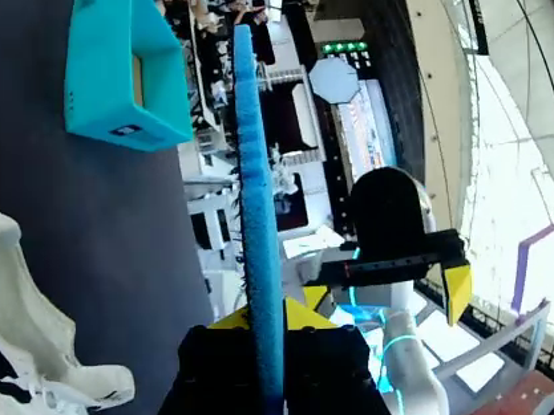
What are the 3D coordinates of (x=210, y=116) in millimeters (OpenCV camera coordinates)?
(-523, -716, 2084)

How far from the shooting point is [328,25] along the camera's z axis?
629.0cm

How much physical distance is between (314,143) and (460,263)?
698.5cm

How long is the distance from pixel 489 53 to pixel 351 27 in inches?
159.32

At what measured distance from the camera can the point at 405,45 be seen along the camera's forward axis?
4984 millimetres

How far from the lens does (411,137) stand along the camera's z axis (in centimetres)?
571.4

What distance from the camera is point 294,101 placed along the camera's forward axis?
6.76 meters

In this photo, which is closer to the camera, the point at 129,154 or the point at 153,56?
the point at 129,154

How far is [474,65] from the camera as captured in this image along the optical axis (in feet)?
12.51

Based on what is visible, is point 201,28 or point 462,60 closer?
point 201,28

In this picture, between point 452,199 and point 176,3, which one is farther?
point 452,199

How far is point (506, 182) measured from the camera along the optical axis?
3.53 meters

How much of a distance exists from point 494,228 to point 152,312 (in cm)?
525.2

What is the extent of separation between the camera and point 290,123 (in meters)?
6.84

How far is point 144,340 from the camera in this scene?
489 millimetres

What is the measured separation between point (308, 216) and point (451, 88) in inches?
180.88

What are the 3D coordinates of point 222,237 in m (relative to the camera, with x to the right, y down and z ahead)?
(-0.730, 0.414, 3.722)
